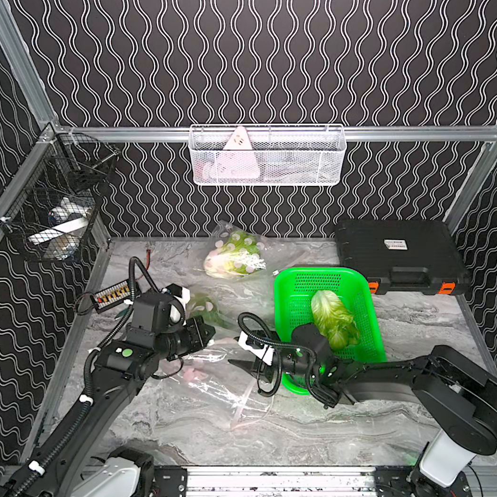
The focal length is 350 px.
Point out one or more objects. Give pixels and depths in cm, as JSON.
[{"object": "pink triangle card", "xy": [237, 160], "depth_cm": 88.1}, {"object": "white items in black basket", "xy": [67, 221], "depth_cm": 76.5}, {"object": "black tool case", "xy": [395, 256], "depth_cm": 110.4}]
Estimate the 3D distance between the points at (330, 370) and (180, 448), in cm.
39.9
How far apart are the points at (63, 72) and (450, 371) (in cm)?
103.7
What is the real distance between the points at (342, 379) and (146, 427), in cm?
49.4
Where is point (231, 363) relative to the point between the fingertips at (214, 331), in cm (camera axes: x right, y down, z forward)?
4.0, 7.1, -0.5
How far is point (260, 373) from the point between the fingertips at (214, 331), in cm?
14.2
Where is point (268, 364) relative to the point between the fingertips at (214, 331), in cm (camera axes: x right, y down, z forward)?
11.9, 5.9, -6.1
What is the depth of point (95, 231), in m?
1.218
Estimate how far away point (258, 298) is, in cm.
108.1
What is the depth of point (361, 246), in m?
1.125
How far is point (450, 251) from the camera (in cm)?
110.4
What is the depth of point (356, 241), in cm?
113.6
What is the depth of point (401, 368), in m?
0.553
